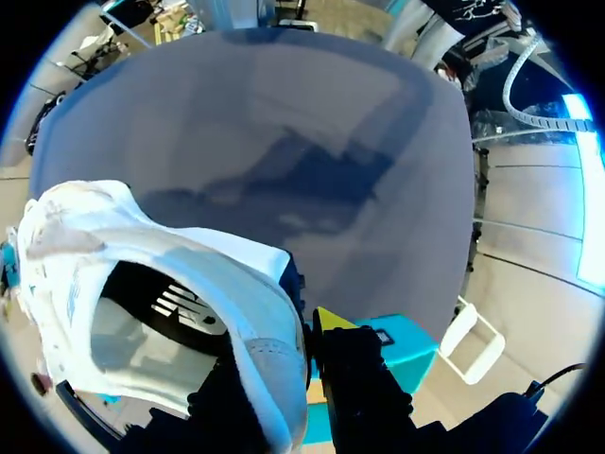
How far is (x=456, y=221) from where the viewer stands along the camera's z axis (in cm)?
38.9

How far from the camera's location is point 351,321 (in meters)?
0.373

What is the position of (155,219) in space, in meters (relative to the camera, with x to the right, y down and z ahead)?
(-0.267, -0.022, 0.297)

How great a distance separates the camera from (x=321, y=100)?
0.311m

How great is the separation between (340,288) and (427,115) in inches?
17.45

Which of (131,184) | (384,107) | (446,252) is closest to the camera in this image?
(131,184)

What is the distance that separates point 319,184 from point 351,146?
0.312ft

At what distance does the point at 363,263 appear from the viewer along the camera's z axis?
0.362 meters

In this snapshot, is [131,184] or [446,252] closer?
[131,184]

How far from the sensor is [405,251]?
373 mm

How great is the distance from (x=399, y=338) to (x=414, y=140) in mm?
402

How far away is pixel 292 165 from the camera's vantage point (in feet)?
1.055

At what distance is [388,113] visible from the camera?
0.330m

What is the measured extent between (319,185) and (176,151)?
10.55 inches

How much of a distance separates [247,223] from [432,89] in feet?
1.846

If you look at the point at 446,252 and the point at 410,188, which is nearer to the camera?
the point at 410,188

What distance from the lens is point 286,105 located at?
0.999 ft

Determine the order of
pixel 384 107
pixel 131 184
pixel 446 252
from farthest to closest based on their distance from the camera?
pixel 446 252 → pixel 384 107 → pixel 131 184

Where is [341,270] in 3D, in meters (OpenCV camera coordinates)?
(0.075, 0.072, 0.358)

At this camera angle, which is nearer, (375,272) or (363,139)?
(363,139)

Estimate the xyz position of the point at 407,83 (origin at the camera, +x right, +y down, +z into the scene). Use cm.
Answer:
(25.4, -35.1, 32.6)

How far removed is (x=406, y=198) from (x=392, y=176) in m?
0.053

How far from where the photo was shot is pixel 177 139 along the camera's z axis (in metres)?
0.285
